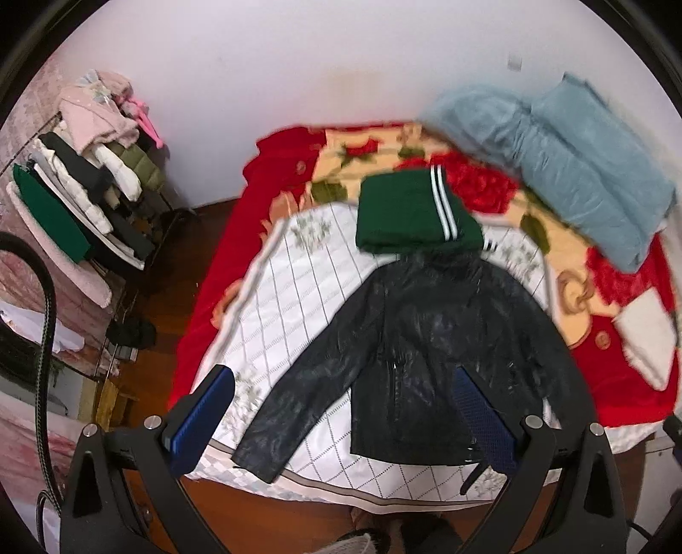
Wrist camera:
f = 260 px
Tell me the distance from the viewpoint to point (481, 221). No need to be exact.
The camera depth at point (481, 221) is 74 cm.
How far into the scene is point (333, 103), counting from the camera? No need to be exact.
The camera's distance to point (333, 103) comes out to 108 cm.
Checking: how far is point (183, 261) from my camera right now? No need to be exact.
The z-distance from the camera to point (183, 261) is 134 cm.
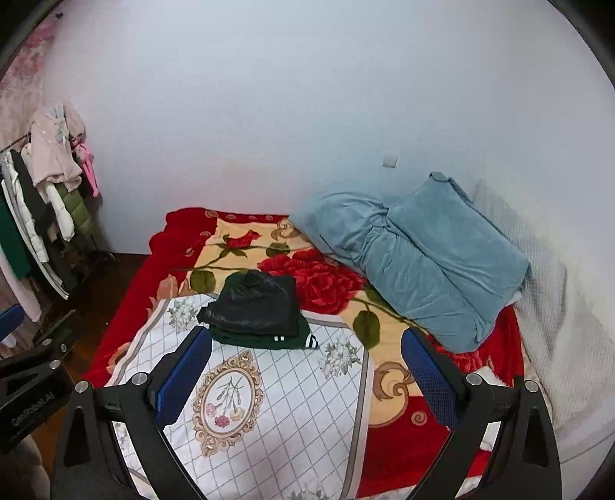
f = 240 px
Tell me the distance from the viewpoint to point (416, 432). No need to be exact.
The camera depth at point (416, 432) is 52 cm.
How far into the scene is point (430, 239), counting from the camera? No need to be exact.
The camera's distance to point (430, 239) comes out to 94 cm.
Checking: how far is point (170, 247) from my camera right now? No need to be exact.
The z-distance from the camera to point (170, 247) is 107 cm.
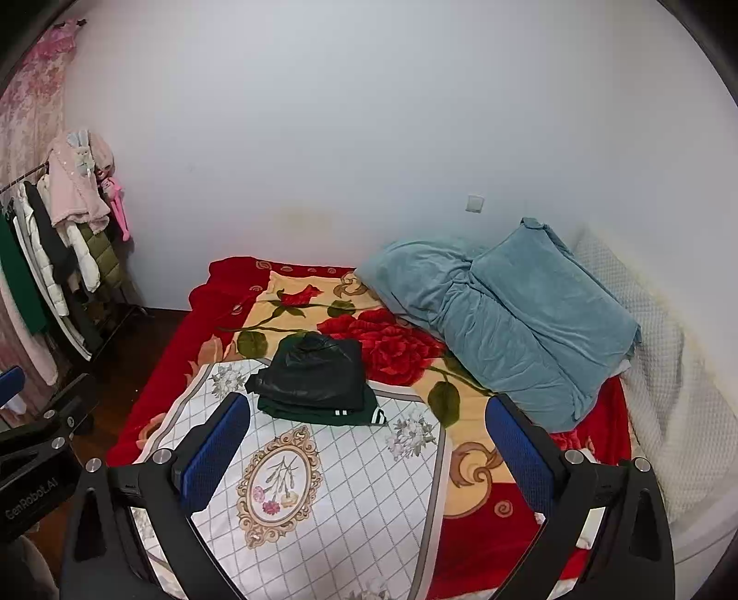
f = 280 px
Tell me the distance from the viewpoint to point (287, 243). No need to be exact.
The camera depth at point (287, 243) is 138 cm.
How far into the scene is point (331, 79), counting from the camera? No need to be exact.
The camera's distance to point (331, 79) comes out to 91 cm.
Checking: how far is point (165, 162) from my camera right now? No need to be exact.
The z-distance from the camera to point (165, 162) is 101 cm.
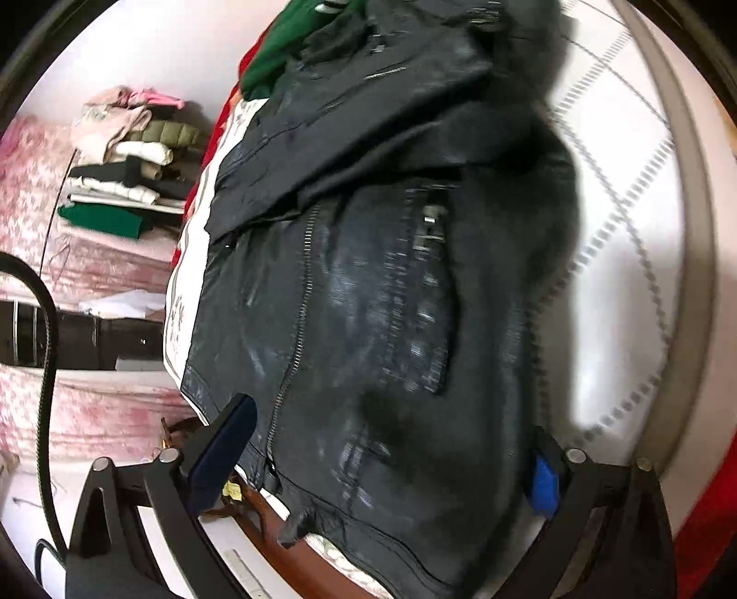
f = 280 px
Tell me the distance from the viewpoint to point (611, 258). No need to be exact.
The camera depth at point (611, 258) is 10 cm.
How far into the scene is point (151, 421), counting from the camera? No need to be exact.
The camera's distance to point (151, 421) comes out to 127 cm.
Checking: how far is point (183, 184) from my camera right now? No need to be exact.
The z-distance from the camera to point (183, 184) is 121 cm.
